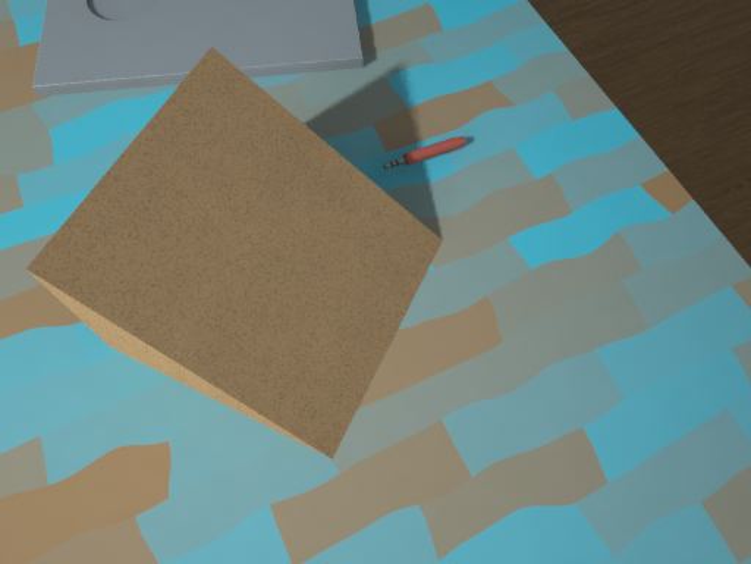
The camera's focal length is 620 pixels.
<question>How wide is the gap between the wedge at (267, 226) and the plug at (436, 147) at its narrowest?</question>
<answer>1.1 in.</answer>
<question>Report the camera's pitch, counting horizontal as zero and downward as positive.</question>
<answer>63 degrees.</answer>
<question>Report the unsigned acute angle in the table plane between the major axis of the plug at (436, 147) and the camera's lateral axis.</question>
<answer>22 degrees.</answer>
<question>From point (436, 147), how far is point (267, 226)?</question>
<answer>5.1 in.</answer>
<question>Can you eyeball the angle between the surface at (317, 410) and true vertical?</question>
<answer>56 degrees.</answer>
